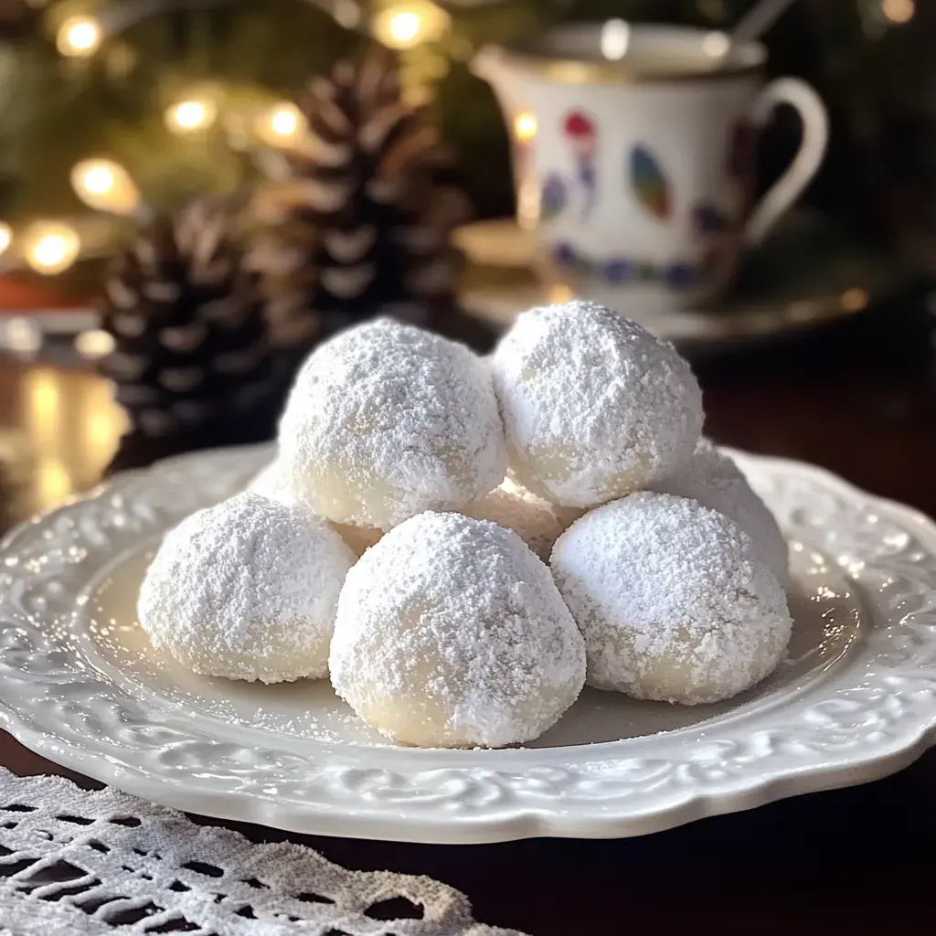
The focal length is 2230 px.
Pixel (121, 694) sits 16.8 inches from the camera.
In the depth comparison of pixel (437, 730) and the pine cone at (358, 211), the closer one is pixel (437, 730).
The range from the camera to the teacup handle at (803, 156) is 24.5 inches.
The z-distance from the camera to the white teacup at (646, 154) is 23.5 inches.
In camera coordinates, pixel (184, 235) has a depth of 23.4 inches.
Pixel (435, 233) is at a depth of 24.7 inches.
